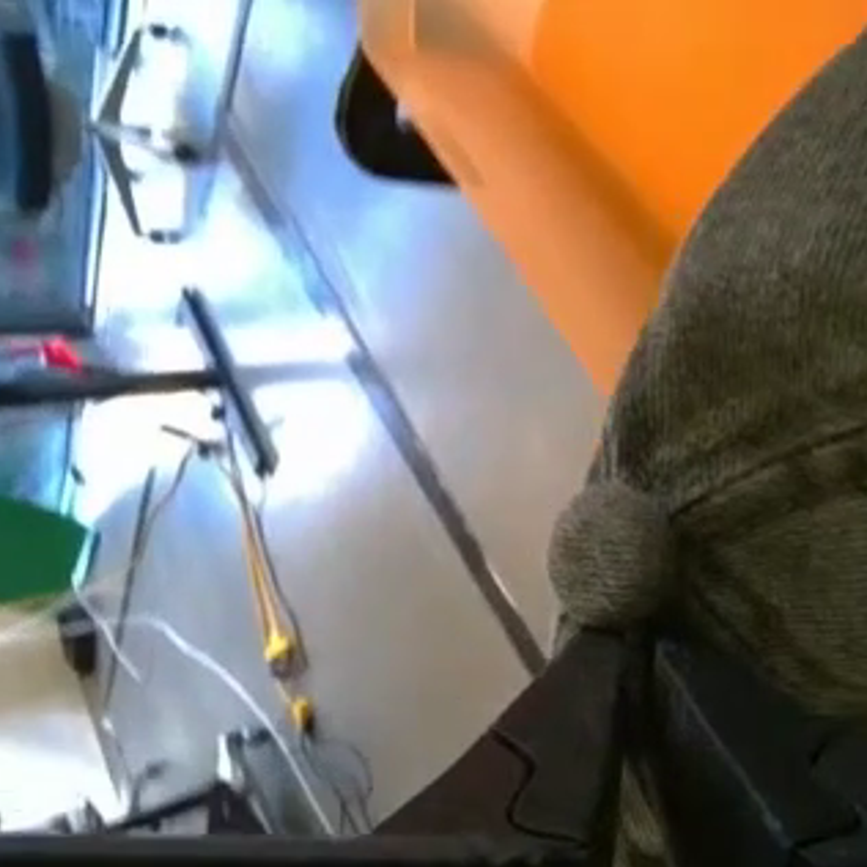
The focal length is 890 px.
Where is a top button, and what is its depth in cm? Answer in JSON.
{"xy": [613, 550], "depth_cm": 9.9}
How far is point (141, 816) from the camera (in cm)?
306.0
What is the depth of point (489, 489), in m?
1.88
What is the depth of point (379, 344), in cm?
213.3
